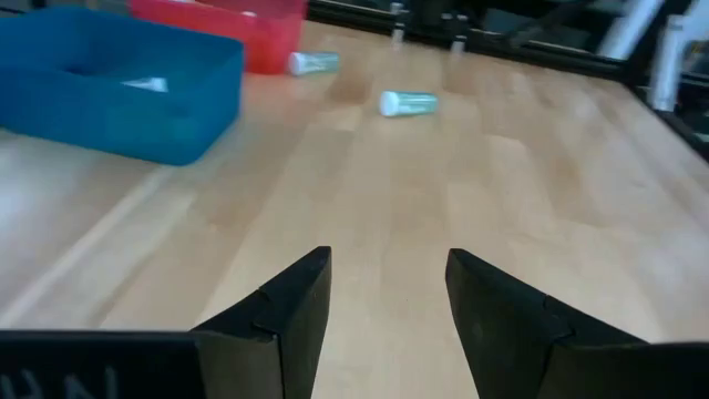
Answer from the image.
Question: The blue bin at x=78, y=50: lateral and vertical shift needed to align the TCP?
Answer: left 28.9 cm, then up 7.8 cm

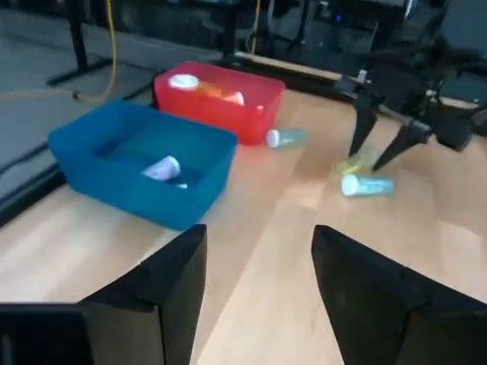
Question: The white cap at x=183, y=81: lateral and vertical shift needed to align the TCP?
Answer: left 8.5 cm, then up 3.5 cm

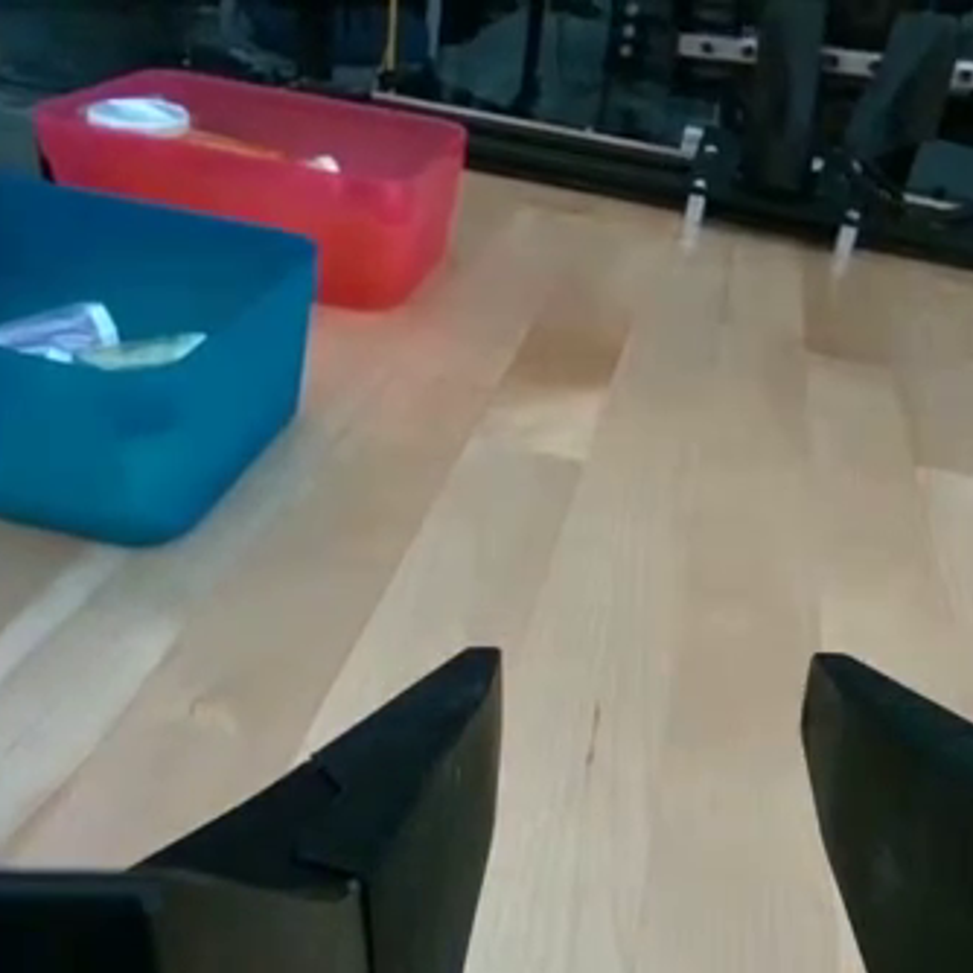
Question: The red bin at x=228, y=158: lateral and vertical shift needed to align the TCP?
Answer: left 16.9 cm, then up 7.1 cm

